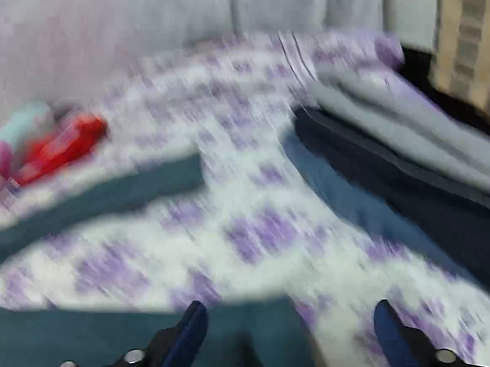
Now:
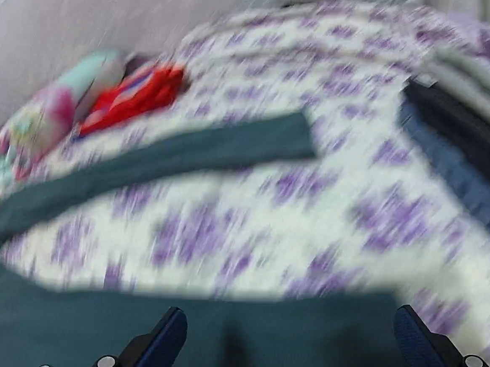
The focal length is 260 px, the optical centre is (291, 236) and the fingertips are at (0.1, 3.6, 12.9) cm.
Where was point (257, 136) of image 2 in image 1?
[161, 176]
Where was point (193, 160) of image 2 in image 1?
[108, 204]
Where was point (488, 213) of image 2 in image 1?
[354, 212]
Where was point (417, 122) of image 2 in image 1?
[295, 144]
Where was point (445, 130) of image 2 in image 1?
[319, 147]
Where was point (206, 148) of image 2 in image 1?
[119, 192]
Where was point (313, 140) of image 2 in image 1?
[205, 174]
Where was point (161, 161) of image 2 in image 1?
[82, 207]
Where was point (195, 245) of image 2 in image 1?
[109, 275]
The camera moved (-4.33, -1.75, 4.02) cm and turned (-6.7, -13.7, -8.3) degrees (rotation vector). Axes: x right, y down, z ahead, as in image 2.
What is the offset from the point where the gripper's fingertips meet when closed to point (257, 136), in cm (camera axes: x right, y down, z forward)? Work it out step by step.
In image 1: (161, 176)
Lens distortion: too large to triangulate
Estimated depth: about 27.1 cm
Right of the camera: about -3.7 cm
Down from the camera: about -11.1 cm
From the fingertips = (right, down, depth) - fingertips = (-3.7, -11.1, 27.1) - (0.1, 3.6, 12.9) = (-3.8, -14.7, 14.2) cm
Between the fingers? no
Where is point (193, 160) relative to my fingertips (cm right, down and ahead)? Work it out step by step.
In image 1: (108, 204)
Lens distortion: too large to triangulate
Estimated depth: about 24.7 cm
Right of the camera: about -10.1 cm
Down from the camera: about -7.9 cm
From the fingertips = (right, down, depth) - fingertips = (-10.1, -7.9, 24.7) - (0.1, 3.6, 12.9) = (-10.2, -11.5, 11.8) cm
Between the fingers? no
